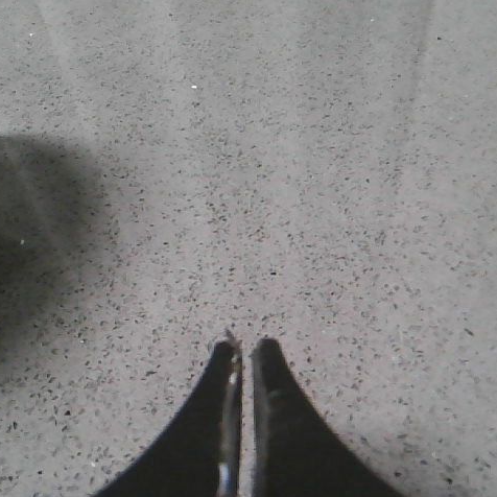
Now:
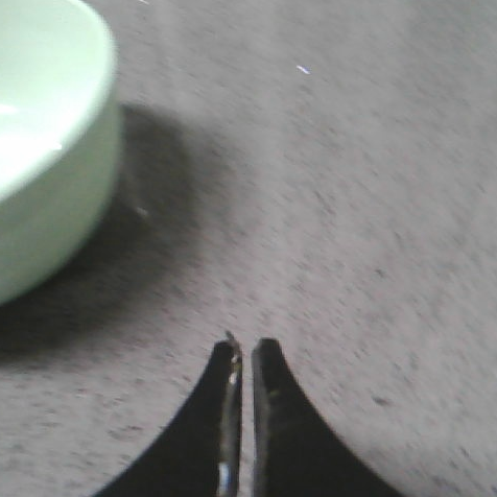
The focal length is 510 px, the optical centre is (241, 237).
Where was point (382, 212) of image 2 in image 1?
[276, 215]
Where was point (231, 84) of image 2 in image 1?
[121, 106]
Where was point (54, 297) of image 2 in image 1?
out of view
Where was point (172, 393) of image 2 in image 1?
[49, 433]
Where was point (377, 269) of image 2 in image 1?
[272, 272]
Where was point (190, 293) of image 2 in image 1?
[73, 321]
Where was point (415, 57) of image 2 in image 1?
[303, 68]
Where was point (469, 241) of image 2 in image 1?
[362, 234]
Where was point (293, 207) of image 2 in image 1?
[186, 219]
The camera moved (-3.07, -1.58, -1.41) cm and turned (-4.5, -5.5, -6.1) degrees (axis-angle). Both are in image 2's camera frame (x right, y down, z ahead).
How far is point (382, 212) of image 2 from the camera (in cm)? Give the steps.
In image 1: (276, 215)
Lens distortion: small
Corrected for the turn = (276, 215) rotated by (4.5, 5.5, 6.1) degrees = (330, 181)
Shift in x = 330 − 382 = -52 px
Pixels from centre = 330 − 241 = 89 px
Depth = (focal length × move right − pixels from centre × move ahead) ÷ shift = (510 × (-3.07) − 89 × (-1.41)) ÷ (-52) = (-1565.7 − (-125.49)) ÷ (-52) = -1440.21 ÷ (-52) = 27.7 cm
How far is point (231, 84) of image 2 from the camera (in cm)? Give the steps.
In image 1: (121, 106)
Lens distortion: small
Corrected for the turn = (121, 106) rotated by (4.5, 5.5, 6.1) degrees = (186, 55)
Shift in x = 186 − 231 = -45 px
Pixels from centre = 186 − 241 = -55 px
Depth = (focal length × move right − pixels from centre × move ahead) ÷ shift = (510 × (-3.07) − (-55) × (-1.41)) ÷ (-45) = (-1565.7 − 77.55) ÷ (-45) = -1643.25 ÷ (-45) = 36.5 cm
